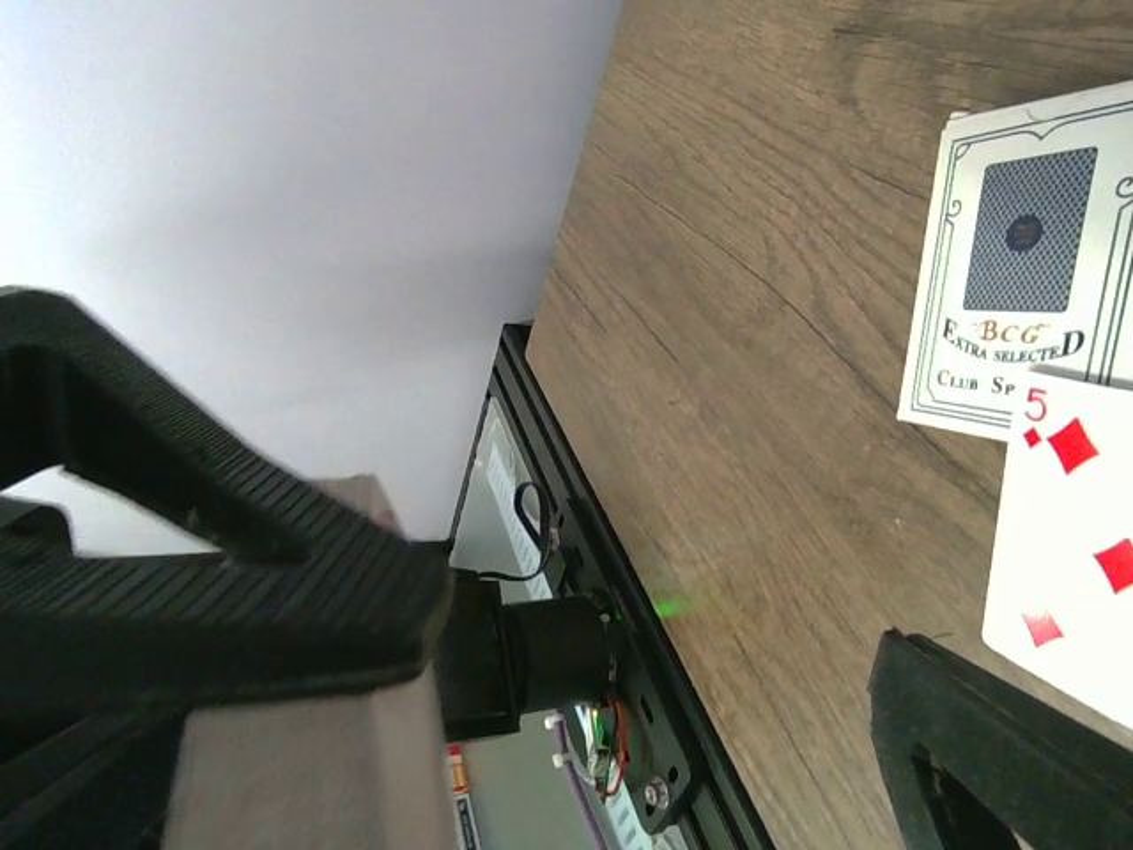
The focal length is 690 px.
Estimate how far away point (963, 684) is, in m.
0.07
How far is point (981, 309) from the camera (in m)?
0.19
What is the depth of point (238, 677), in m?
0.06
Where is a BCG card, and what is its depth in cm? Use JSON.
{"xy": [1029, 238], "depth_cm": 18.0}
